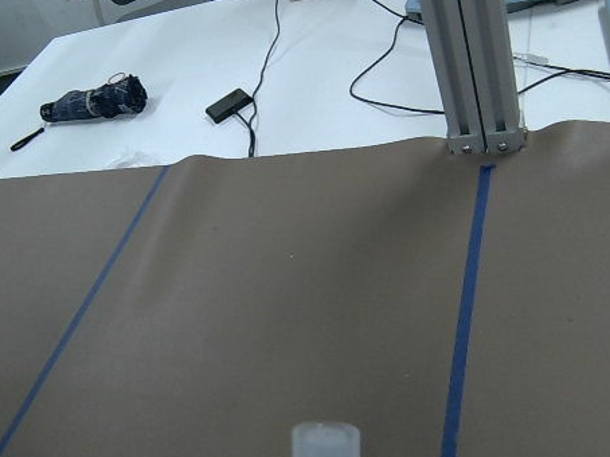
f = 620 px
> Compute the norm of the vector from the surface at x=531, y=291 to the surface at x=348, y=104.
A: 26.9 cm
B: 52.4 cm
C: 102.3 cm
B
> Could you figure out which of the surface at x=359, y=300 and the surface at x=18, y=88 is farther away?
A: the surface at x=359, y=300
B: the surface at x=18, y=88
B
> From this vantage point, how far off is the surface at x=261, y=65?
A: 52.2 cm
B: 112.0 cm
B
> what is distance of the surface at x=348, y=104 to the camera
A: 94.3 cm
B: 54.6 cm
A
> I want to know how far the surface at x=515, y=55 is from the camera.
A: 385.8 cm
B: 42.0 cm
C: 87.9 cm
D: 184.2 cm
C
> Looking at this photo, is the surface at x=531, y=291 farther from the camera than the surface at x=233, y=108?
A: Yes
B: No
B
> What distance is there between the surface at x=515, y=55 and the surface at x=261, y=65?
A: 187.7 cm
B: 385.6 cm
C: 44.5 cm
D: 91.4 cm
C
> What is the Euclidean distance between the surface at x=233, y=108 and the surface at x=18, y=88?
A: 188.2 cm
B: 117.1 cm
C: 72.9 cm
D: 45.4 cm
C
